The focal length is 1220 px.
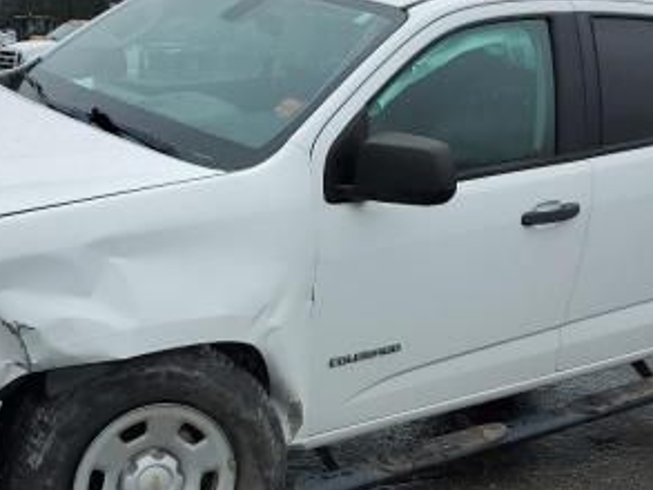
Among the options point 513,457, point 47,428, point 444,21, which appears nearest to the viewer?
point 47,428

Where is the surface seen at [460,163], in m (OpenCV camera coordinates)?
(0.44, -0.27, 4.07)

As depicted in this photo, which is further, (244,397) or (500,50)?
(500,50)

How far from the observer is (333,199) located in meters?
3.66

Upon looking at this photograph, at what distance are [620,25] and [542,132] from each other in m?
0.68

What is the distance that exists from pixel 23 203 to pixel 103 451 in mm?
740

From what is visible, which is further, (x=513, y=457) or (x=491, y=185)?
(x=513, y=457)

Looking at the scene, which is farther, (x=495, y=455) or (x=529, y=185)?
(x=495, y=455)

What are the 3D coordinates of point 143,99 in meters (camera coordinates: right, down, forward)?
(-0.61, -0.48, 4.08)

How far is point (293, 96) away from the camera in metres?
3.86

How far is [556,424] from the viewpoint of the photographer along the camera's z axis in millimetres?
4728

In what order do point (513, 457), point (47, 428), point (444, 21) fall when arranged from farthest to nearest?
1. point (513, 457)
2. point (444, 21)
3. point (47, 428)

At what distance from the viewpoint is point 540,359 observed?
4.47m

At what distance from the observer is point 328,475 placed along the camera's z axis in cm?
410

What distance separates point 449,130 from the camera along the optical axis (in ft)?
13.3

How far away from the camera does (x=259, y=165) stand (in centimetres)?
357

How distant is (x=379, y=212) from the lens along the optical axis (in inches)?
149

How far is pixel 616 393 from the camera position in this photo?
5084 mm

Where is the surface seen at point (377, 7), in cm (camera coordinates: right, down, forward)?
(17, -79, 416)

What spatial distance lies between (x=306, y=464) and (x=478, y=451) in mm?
696

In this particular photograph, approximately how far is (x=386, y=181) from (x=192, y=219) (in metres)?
0.59

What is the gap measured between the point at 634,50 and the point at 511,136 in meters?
0.82

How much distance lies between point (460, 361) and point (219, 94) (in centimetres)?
121
